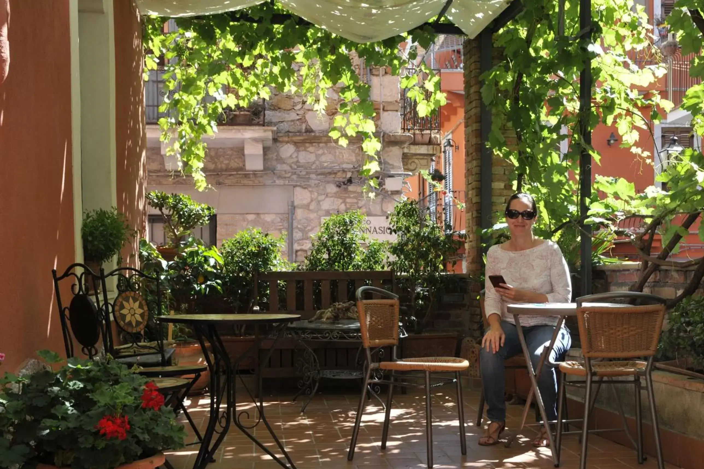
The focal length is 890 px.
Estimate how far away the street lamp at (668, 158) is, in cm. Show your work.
Edges: (674, 134), (664, 190)
Physical span ~ 36.1 cm
Apparent span = sqrt((674 - 664)**2 + (190 - 134)**2) = 57 px
Distance = focal length * physical span / apparent span = 890 * 36.1 / 57 = 563.7 cm
